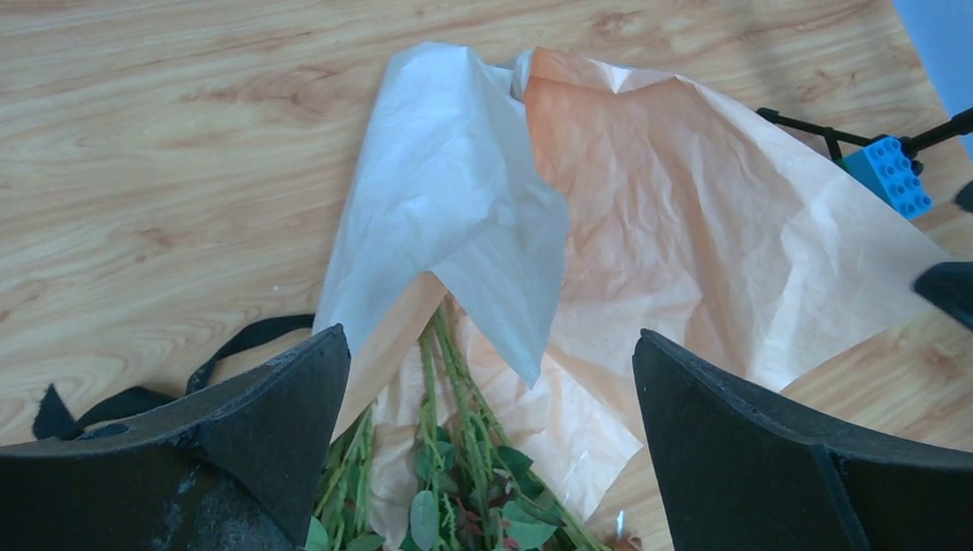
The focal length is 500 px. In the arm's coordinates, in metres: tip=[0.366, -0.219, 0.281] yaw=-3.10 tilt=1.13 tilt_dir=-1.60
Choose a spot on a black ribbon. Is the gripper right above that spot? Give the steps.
Black ribbon: at (55, 425)
Spot straight below the gripper: (437, 374)
Offset right in the picture ≈ -0.269 m
Offset up in the picture ≈ -0.042 m
Picture right, in the arm's axes = (cos(yaw), sin(yaw)) = (cos(-3.10), sin(-3.10)) = (-0.999, -0.042)
Picture up, in the arm's axes = (-sin(yaw), cos(yaw)) = (0.042, -0.999)
Move = offset right × picture right + offset up × picture up = -0.269 × (-0.999, -0.042) + (-0.042) × (0.042, -0.999) = (0.267, 0.053) m
Target = tip + move = (0.366, -0.219) + (0.267, 0.053) = (0.633, -0.166) m
Length of the move = √(0.267² + 0.053²) = 0.272 m
Lined up (within 0.02 m)? 0.272 ≥ 0.02, so no
